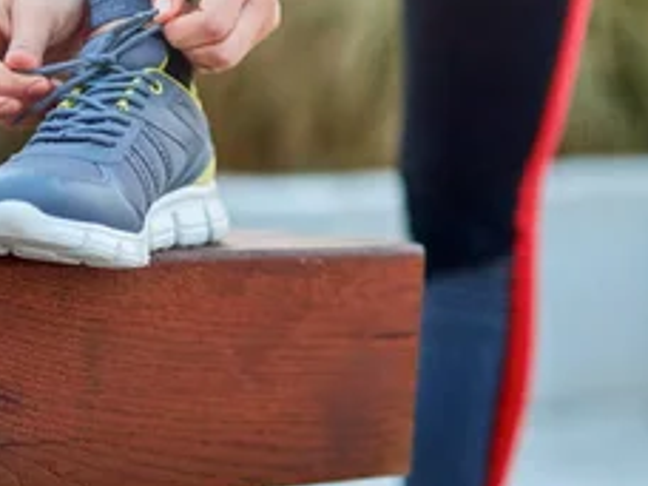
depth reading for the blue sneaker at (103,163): 1.80 metres
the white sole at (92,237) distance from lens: 1.75 metres
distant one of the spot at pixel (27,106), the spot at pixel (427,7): the spot at pixel (427,7)
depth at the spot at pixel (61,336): 1.80 metres
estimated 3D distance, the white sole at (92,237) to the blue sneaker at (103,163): 0.07 metres
